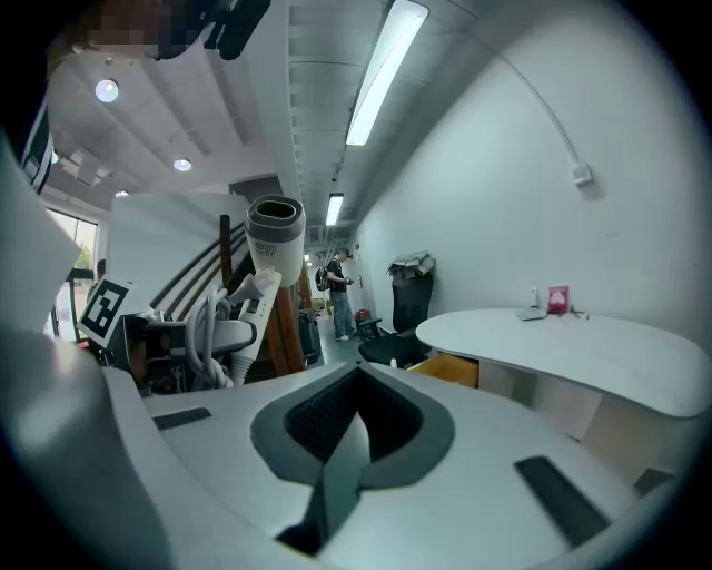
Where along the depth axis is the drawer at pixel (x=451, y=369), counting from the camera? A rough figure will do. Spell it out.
twenty-seven inches
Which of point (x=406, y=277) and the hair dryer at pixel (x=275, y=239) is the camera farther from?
point (x=406, y=277)
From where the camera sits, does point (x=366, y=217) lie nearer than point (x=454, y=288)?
no
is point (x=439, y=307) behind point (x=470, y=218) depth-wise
yes
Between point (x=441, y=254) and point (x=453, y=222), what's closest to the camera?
point (x=453, y=222)
